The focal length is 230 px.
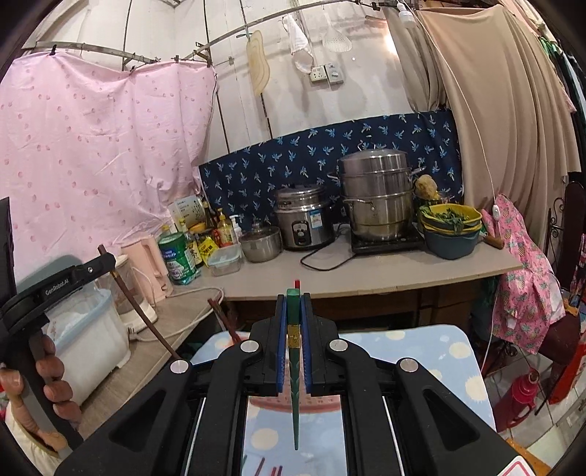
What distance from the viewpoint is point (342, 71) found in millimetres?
957

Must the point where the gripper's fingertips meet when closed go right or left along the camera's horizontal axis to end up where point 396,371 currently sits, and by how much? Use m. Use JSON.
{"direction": "right", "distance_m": 0.031}

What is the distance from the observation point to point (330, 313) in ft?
2.606

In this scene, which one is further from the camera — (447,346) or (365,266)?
(365,266)

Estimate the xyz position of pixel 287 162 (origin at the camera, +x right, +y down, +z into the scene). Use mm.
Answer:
(-35, -431, 1116)

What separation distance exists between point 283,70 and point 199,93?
19.97 inches

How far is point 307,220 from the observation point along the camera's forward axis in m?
0.919

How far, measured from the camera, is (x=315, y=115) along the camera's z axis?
3.588 feet

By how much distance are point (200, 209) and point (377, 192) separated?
100.5 centimetres

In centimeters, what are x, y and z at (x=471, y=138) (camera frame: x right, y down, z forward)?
(81.1, -49.4, 71.6)

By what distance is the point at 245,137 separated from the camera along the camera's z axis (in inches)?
47.81

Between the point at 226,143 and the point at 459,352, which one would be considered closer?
the point at 459,352

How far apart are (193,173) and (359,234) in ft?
3.235

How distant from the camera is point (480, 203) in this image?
2.661 ft

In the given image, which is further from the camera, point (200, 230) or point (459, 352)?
point (200, 230)

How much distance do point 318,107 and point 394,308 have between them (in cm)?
106.3

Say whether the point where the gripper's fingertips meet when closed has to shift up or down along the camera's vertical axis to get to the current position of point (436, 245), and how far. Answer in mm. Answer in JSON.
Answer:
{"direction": "up", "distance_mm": 40}

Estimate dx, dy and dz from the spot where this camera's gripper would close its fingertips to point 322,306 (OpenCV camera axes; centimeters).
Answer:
(10.0, 17.8, 65.8)

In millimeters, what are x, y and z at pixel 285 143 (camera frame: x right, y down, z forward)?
(-46, -524, 1076)

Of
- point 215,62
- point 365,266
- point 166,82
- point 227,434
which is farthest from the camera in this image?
point 215,62

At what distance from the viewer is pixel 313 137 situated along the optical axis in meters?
1.034

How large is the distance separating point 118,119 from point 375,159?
3.591 ft

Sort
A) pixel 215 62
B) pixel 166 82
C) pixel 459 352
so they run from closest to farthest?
pixel 459 352
pixel 166 82
pixel 215 62

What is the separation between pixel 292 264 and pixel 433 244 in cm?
53.7

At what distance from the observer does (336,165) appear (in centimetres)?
106.6

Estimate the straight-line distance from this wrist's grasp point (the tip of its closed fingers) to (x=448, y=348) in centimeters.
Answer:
44.8

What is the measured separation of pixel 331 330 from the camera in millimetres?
88
